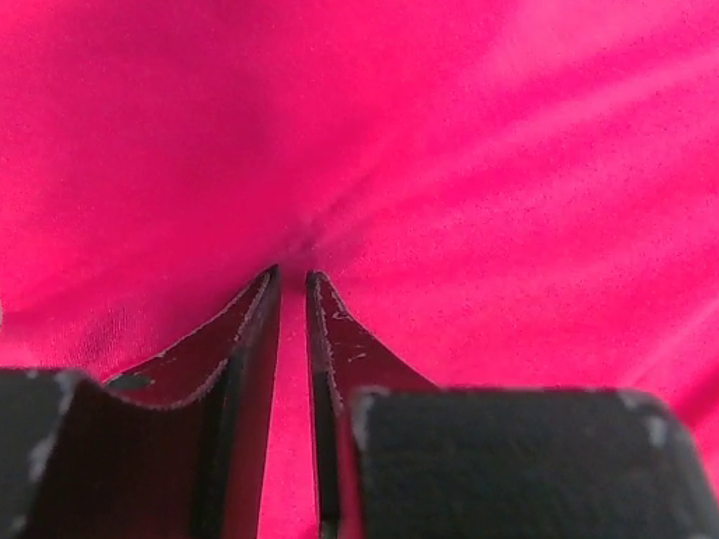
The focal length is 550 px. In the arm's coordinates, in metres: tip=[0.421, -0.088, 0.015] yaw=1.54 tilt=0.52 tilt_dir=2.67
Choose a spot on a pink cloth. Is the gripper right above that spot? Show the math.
Pink cloth: pixel (427, 129)
Going straight down, the gripper lands at: (287, 273)
Offset right in the image ~ 0.039 m
Offset up in the image ~ 0.038 m
Image right, in the arm's axes = (cos(yaw), sin(yaw)) = (cos(1.54), sin(1.54)) = (0.031, 1.000)
Image up, in the arm's axes = (-sin(yaw), cos(yaw)) = (-1.000, 0.031)
Move = offset right * image right + offset up * image up = 0.039 * (0.031, 1.000) + 0.038 * (-1.000, 0.031) = (-0.037, 0.040) m
New position = tip + move = (0.421, -0.088) + (-0.037, 0.040) = (0.384, -0.048) m
Length of the move = sqrt((-0.037)**2 + 0.040**2) = 0.054 m
Lined up (within 0.02 m)? 0.054 >= 0.02, so no
